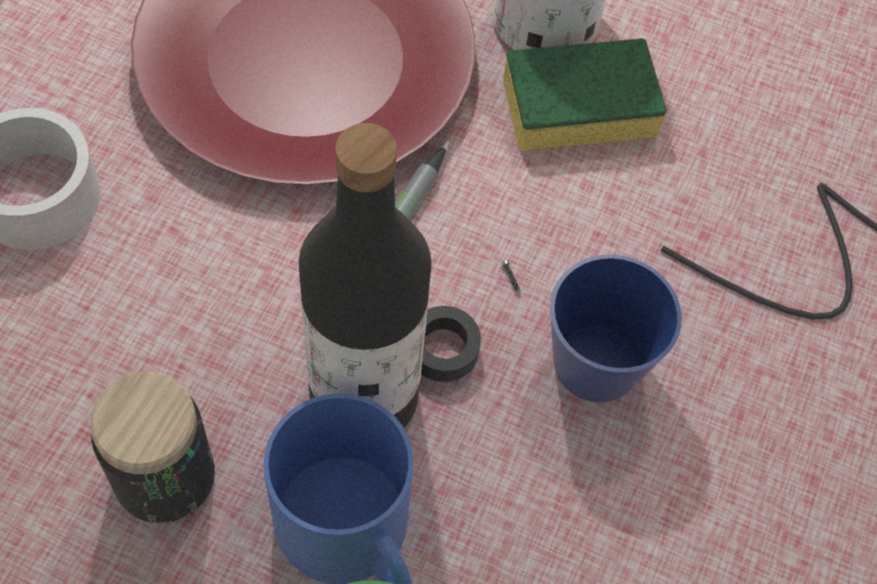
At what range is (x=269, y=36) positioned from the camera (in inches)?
40.96

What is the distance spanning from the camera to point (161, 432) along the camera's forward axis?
0.770 meters

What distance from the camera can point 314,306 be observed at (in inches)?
28.73

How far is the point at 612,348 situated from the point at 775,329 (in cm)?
12.3

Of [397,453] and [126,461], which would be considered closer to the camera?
[126,461]

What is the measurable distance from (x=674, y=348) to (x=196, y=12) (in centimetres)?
46.4

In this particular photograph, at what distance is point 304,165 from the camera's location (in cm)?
96.9

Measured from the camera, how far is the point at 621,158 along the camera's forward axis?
3.306 ft

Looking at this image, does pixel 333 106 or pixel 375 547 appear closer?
pixel 375 547

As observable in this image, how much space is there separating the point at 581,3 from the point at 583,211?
159 millimetres

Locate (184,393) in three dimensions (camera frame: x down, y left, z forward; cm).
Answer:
(6.2, 15.4, 78.3)

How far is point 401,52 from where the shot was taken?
3.411ft

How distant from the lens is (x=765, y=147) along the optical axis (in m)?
1.020

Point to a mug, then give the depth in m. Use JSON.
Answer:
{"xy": [341, 487], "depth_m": 0.864}

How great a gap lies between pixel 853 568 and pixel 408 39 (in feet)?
1.717

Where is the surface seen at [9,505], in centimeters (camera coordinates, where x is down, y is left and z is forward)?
(14.1, 28.2, 85.0)

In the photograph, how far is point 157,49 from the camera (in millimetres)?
1011

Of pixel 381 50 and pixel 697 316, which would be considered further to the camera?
pixel 381 50
